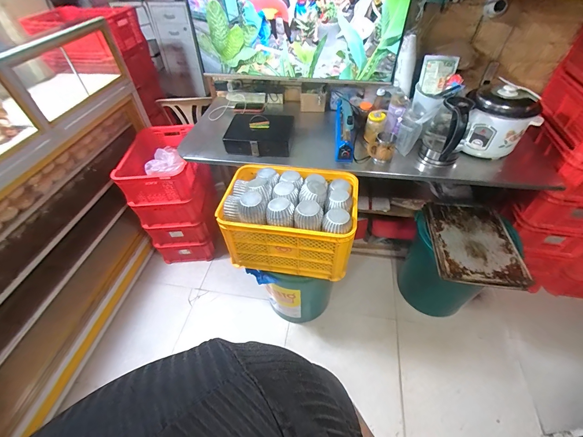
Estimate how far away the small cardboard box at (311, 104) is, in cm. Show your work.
Edges: (300, 102), (325, 102)
Real span ≈ 13.7 cm
Apparent span = 325 − 300 = 25 px
Focal length ≈ 270 px
Distance from the camera = focal length × real span ÷ apparent span = 270 × 13.7 ÷ 25 = 148.0 cm
